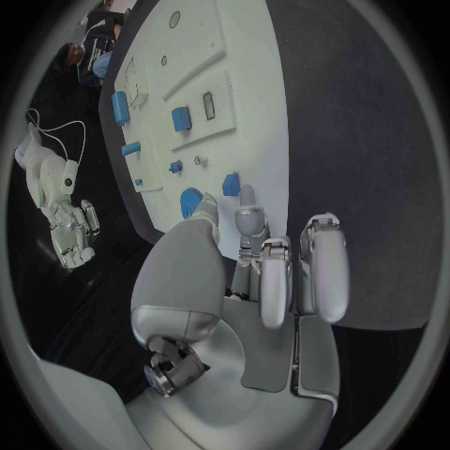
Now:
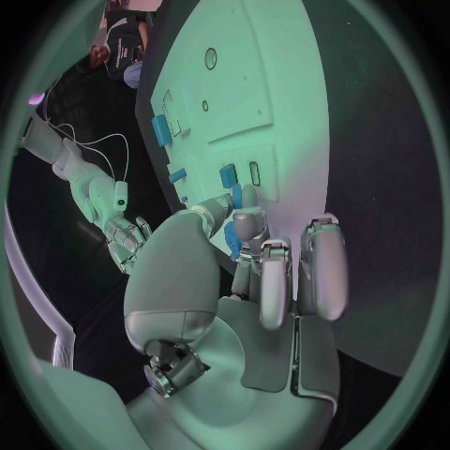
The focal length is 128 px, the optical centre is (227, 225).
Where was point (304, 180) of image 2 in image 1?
[260, 95]
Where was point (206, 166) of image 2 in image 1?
[161, 128]
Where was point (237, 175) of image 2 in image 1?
[191, 117]
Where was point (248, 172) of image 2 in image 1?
[202, 107]
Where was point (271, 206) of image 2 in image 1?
[228, 141]
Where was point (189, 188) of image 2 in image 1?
[143, 165]
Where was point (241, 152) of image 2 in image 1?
[194, 88]
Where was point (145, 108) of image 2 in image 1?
[108, 96]
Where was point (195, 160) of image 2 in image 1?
[150, 128]
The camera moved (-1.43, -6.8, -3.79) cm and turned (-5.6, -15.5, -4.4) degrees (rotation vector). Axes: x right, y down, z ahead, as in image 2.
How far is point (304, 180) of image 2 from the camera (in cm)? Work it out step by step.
In image 1: (260, 95)
Lens distortion: too large to triangulate
Depth by eye ≈ 11.0 cm
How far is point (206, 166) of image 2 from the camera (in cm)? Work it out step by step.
In image 1: (161, 128)
Lens distortion: too large to triangulate
Depth by eye ≈ 21.7 cm
